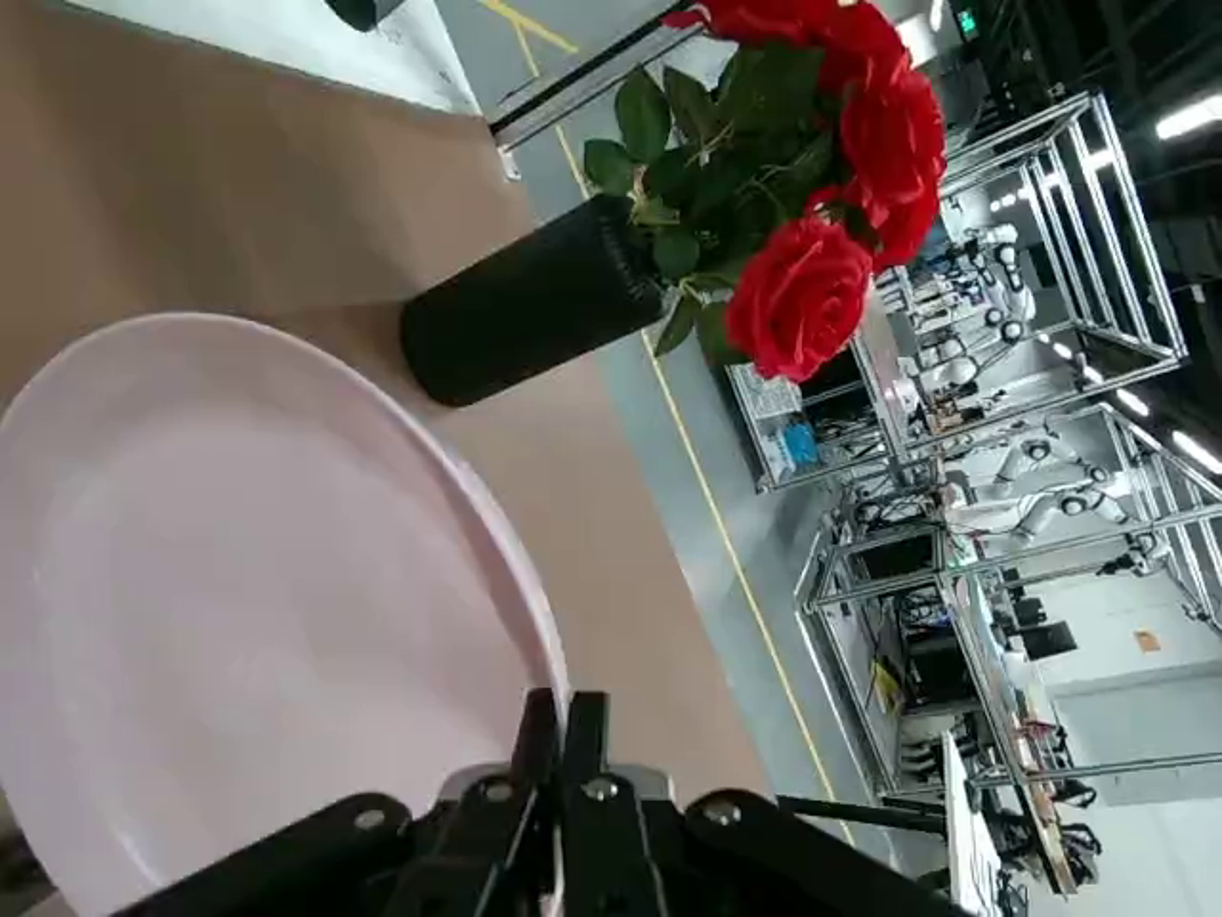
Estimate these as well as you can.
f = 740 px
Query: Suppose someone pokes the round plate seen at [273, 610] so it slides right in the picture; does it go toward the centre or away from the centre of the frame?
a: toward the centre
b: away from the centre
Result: a: toward the centre
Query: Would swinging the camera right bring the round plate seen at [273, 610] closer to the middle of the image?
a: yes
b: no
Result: b: no
